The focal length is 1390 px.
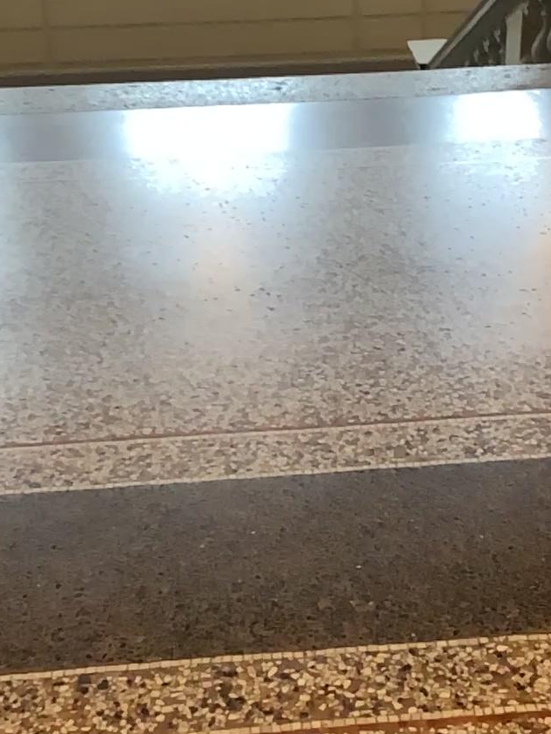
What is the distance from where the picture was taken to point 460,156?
14.6 feet

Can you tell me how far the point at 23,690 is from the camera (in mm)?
2196

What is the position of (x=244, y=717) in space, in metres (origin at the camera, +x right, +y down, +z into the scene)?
(-0.05, 0.54, 2.13)

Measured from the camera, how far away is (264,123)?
481 centimetres

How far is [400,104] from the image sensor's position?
4.98 m

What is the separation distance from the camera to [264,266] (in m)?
3.68

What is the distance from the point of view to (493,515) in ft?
8.49

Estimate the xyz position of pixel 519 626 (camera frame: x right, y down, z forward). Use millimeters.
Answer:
(405, 431, 2296)

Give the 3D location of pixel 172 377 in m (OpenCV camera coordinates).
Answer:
(-0.23, 0.02, 3.13)

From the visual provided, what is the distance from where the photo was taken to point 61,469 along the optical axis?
2.79 metres

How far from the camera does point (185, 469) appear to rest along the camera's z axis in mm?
2777

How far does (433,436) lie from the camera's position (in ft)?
9.35
